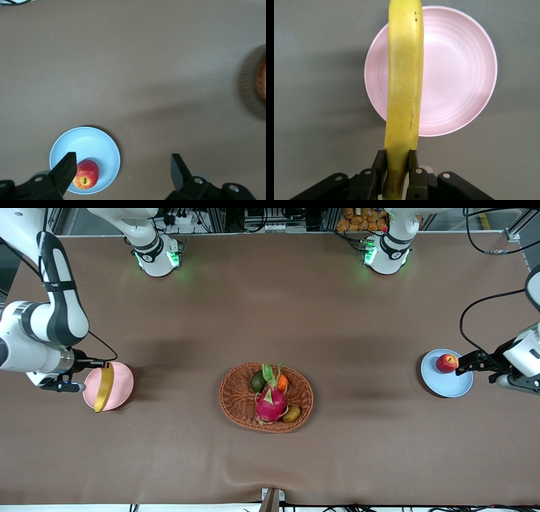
depth to the apple at (86,174): 42.4 cm
the blue plate at (89,143) range from camera: 47.6 cm
camera-to-spot at (201,104) distance: 49.8 cm
range to the spot at (55,72): 46.4 cm
sensor-to-spot at (43,102) distance: 46.7 cm
the spot at (205,149) depth: 50.7 cm
depth of the spot at (171,148): 49.9 cm
the spot at (149,162) camera depth: 49.8 cm
